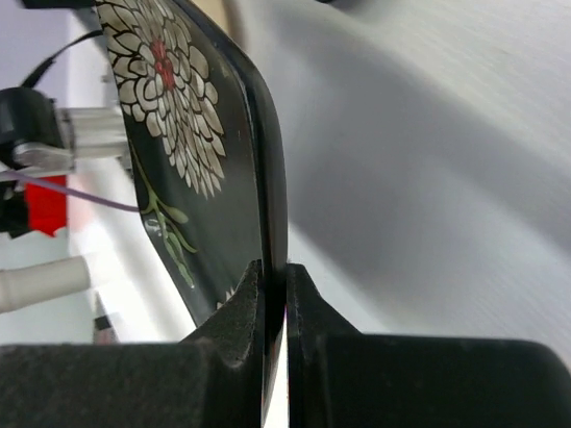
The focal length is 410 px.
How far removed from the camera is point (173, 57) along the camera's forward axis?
168 mm

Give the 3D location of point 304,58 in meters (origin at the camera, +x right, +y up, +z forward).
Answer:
(0.013, 0.105, 0.276)

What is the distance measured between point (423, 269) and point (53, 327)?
2.074 metres

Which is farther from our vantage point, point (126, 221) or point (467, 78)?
point (126, 221)

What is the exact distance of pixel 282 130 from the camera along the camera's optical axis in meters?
0.307

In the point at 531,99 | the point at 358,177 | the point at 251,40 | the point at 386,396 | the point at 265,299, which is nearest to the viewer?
the point at 386,396

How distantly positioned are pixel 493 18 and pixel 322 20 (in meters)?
0.110

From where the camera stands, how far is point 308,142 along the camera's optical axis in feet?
0.942

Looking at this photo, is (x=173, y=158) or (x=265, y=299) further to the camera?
(x=173, y=158)

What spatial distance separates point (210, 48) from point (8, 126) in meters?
0.393

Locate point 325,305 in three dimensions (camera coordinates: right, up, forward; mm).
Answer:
(10, -22, 100)

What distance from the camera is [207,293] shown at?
22.0cm

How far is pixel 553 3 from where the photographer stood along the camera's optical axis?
0.163 meters

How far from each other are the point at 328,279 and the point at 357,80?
138 millimetres

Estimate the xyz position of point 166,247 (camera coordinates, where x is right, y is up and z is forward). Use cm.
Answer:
(-7.5, -2.1, 25.7)

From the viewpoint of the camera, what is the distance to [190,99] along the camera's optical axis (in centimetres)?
16.9

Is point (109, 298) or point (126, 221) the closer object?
point (126, 221)

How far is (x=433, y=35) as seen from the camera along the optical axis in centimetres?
20.3

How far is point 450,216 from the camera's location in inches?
8.41

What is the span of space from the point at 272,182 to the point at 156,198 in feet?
0.487

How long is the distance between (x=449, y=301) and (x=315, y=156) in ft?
0.416

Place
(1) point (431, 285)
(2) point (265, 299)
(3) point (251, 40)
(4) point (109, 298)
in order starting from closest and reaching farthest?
(2) point (265, 299) → (1) point (431, 285) → (3) point (251, 40) → (4) point (109, 298)

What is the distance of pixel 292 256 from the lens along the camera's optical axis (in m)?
0.324
